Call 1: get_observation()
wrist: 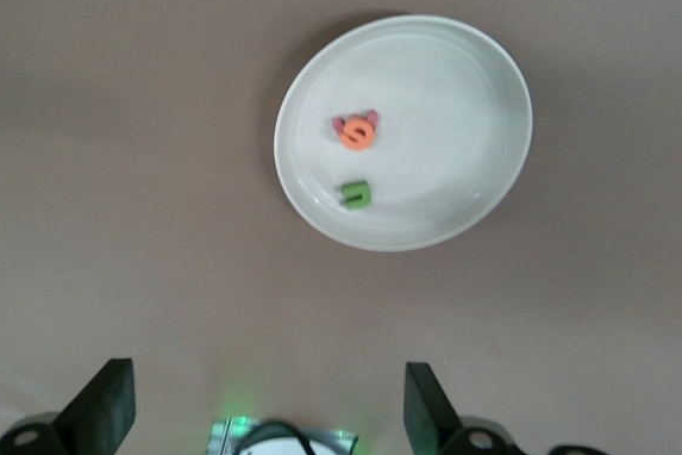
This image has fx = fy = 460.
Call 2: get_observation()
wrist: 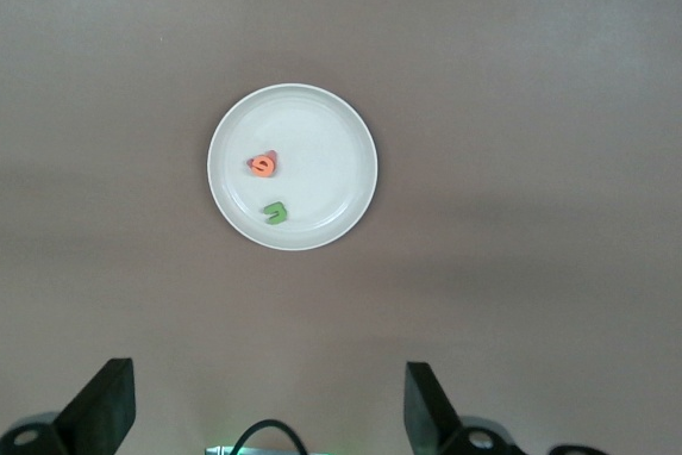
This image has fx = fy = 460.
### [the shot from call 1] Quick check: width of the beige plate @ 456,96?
19.7 centimetres

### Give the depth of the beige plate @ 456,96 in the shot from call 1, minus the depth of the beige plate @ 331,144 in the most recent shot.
-19.3 centimetres

